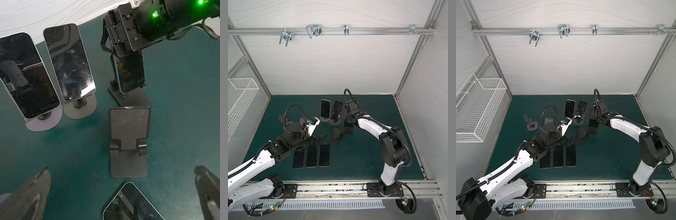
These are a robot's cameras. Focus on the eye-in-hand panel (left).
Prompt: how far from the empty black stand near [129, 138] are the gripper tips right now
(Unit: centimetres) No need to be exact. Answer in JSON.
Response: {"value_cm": 17}

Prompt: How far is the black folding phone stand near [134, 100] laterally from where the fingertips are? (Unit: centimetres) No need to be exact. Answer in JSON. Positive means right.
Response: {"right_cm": 4}

